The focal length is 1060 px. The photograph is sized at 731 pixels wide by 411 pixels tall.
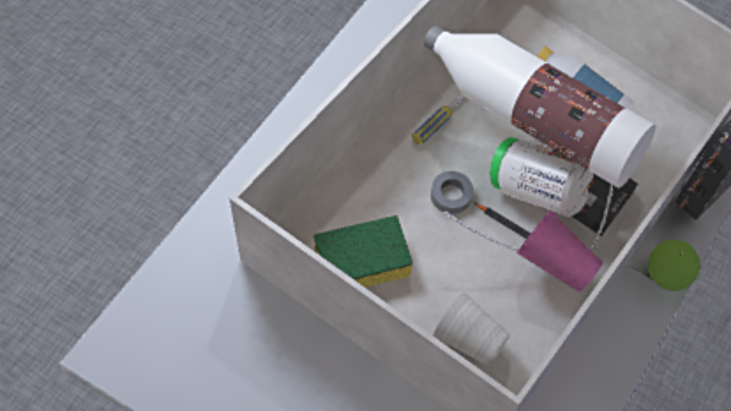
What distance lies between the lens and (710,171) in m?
1.33

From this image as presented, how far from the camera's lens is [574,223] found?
4.645ft

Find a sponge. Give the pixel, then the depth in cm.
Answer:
[368,251], 134.3 cm

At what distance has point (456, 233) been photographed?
1403mm

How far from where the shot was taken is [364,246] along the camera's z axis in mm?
1346

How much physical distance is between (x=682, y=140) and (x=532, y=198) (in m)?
0.28

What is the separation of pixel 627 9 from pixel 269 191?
0.57 metres

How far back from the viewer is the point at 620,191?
1408 millimetres

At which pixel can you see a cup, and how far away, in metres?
(560, 253), 1.287 metres

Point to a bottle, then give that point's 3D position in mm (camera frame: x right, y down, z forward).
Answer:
[546, 103], at (217, -123, 1262)

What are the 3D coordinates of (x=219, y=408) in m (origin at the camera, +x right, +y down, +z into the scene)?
(-0.171, 0.242, 1.291)

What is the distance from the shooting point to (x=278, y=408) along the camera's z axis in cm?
129.2

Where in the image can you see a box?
(730, 152)

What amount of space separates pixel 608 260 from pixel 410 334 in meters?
0.35

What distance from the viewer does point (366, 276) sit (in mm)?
1330

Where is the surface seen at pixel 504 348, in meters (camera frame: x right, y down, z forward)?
(0.175, 0.181, 1.331)

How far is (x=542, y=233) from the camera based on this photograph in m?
1.29
